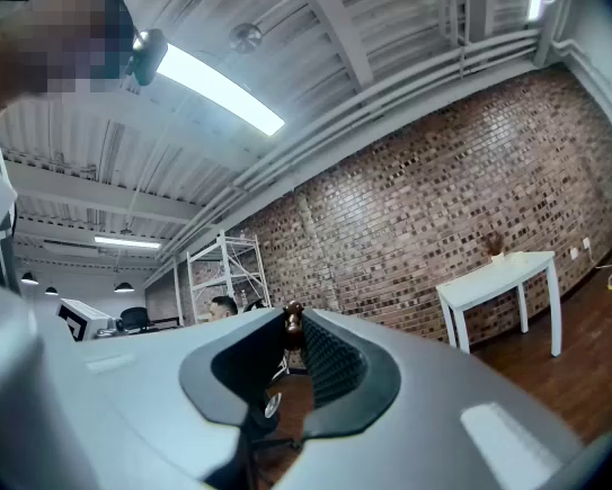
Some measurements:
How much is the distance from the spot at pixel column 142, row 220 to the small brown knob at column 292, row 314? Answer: 4.16m.
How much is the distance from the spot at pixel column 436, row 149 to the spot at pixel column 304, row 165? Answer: 1.55m.
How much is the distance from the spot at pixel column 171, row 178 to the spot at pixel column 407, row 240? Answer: 3.11m.
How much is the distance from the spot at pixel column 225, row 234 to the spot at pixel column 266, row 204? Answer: 1.07m.
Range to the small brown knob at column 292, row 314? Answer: 0.11m.
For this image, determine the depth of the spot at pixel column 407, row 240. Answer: 1.50m.
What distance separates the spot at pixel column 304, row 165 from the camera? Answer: 2.09m.
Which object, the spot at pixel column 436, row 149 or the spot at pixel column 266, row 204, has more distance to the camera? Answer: The spot at pixel column 266, row 204.
